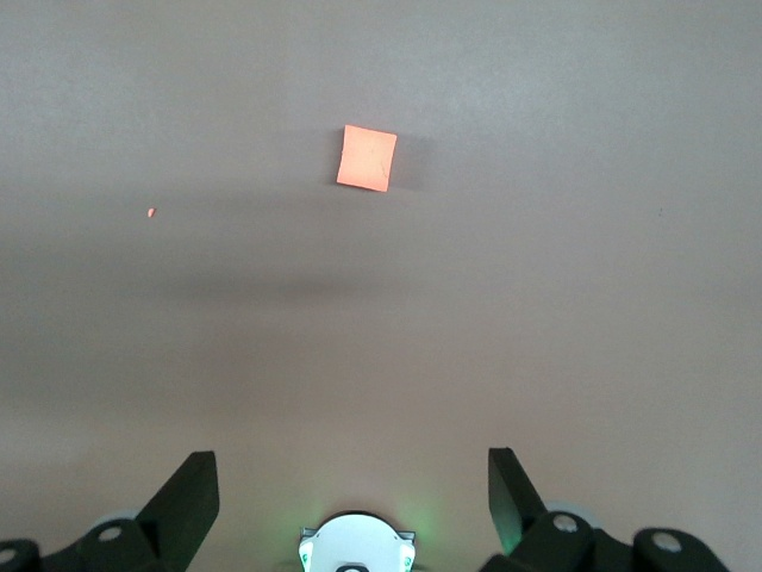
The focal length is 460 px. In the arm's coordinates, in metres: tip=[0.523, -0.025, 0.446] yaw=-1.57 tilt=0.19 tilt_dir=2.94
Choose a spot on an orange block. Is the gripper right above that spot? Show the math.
Orange block: pixel (366, 157)
Going straight down, the gripper lands at: (385, 228)
Gap right in the image ≈ -0.023 m
Gap up in the image ≈ 0.089 m
Image right, in the arm's axes = (cos(yaw), sin(yaw)) = (cos(-1.57), sin(-1.57)) = (0.001, -1.000)
Image up, in the arm's axes = (-sin(yaw), cos(yaw)) = (1.000, 0.001)
Move = gap right * image right + gap up * image up = -0.023 * (0.001, -1.000) + 0.089 * (1.000, 0.001) = (0.089, 0.023) m
New position = tip + move = (0.523, -0.025) + (0.089, 0.023) = (0.612, -0.002) m
Distance to move = sqrt(0.089^2 + 0.023^2) = 0.092 m
Lined up (within 0.02 m)? 0.092 >= 0.02, so no
